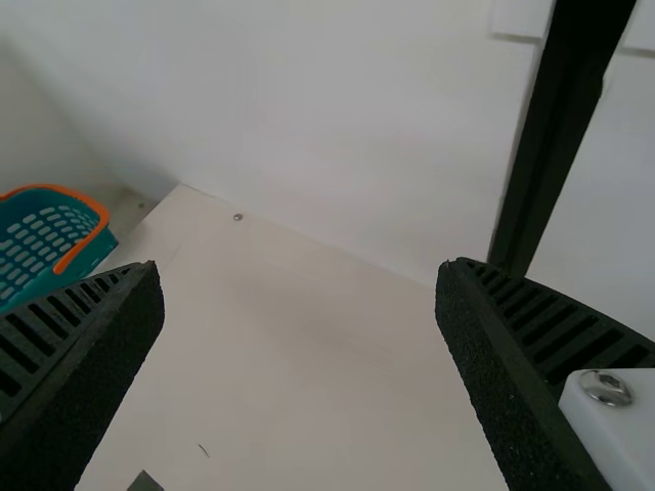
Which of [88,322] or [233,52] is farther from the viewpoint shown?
[233,52]

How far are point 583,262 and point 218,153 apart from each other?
476 millimetres

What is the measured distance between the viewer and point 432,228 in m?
0.446

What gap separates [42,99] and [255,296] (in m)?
0.593

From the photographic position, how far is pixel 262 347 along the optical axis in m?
0.538

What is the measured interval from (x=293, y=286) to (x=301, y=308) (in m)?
0.038

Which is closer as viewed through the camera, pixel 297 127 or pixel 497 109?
pixel 497 109

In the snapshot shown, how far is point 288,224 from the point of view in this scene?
63.8 cm

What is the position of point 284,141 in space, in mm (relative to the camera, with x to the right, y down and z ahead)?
(-52, -121, 473)

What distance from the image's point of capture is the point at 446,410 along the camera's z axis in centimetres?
45.3

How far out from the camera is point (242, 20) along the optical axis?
366 millimetres

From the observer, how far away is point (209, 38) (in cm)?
40.8

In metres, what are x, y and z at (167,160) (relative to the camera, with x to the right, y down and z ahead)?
(-0.285, -0.151, 0.710)

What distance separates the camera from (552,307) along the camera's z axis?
3.30 inches

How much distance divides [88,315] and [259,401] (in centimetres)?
45.0

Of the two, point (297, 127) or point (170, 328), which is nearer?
point (297, 127)

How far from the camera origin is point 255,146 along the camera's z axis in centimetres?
51.7

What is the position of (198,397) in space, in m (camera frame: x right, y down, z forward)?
(-0.167, 0.195, 0.513)

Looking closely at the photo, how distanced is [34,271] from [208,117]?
0.553 m

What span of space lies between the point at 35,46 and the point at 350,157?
23.38 inches

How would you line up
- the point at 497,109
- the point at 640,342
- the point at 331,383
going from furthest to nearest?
the point at 331,383 → the point at 497,109 → the point at 640,342

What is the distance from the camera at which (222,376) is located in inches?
20.61

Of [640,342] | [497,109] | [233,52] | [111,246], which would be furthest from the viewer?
[111,246]
